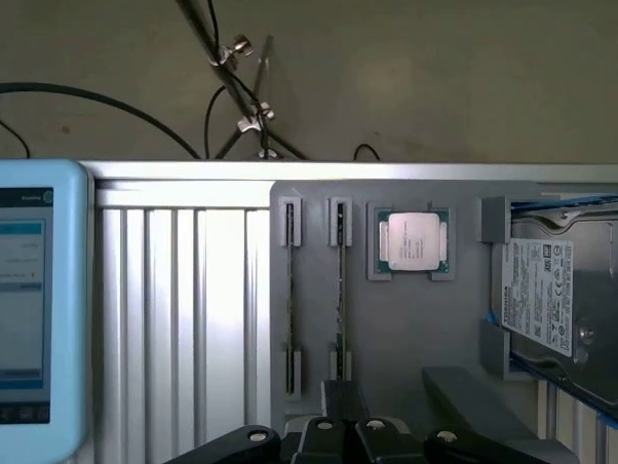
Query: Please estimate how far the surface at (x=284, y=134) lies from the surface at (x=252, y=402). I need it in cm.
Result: 94.5 cm
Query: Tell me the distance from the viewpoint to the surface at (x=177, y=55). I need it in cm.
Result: 117.0 cm
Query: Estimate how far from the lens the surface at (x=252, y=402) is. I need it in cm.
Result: 31.8 cm
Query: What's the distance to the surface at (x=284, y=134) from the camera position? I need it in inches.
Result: 45.9 in
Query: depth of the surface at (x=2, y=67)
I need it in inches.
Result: 45.9 in
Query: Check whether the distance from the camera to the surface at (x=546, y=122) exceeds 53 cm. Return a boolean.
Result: true
